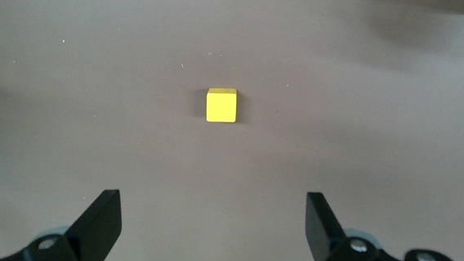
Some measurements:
The gripper's remaining advance to be level with the yellow block is 370 mm.
